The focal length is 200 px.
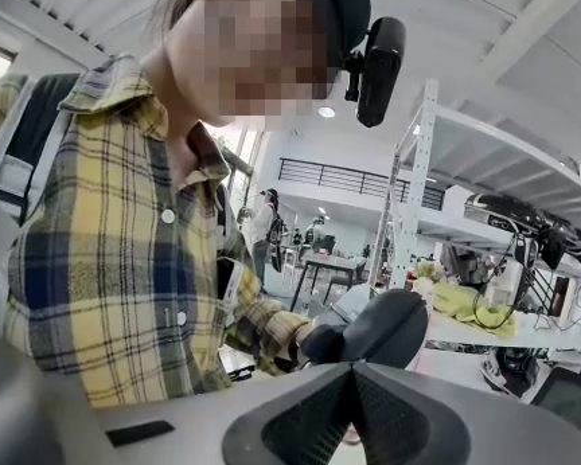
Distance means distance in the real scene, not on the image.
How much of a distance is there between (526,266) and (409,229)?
21.25 inches

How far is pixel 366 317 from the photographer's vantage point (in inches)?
4.97

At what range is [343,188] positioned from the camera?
4.92m

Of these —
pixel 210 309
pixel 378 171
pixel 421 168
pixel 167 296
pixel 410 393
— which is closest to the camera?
pixel 410 393

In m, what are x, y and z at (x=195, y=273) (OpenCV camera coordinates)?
(-0.106, 0.042, 0.223)

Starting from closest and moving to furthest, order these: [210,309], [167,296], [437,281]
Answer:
1. [167,296]
2. [210,309]
3. [437,281]

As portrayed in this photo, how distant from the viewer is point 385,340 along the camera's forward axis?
0.10m

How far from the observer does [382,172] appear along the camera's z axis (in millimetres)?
4725

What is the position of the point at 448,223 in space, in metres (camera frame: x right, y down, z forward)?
(0.533, -0.049, 0.561)

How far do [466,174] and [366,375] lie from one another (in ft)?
4.50

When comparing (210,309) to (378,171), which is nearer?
(210,309)

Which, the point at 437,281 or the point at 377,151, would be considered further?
the point at 377,151

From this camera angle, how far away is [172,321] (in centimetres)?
17.7

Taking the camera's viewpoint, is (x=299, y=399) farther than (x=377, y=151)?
No

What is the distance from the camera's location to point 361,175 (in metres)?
4.86

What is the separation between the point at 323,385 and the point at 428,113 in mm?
886

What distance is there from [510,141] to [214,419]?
43.56 inches

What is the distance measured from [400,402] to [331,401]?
0.112ft

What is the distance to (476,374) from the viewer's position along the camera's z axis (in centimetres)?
73.5

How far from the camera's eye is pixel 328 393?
2.85 inches

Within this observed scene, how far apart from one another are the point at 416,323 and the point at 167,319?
0.21 m

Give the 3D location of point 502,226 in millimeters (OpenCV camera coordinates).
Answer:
(854, -65, 549)

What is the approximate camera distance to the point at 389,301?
123 mm
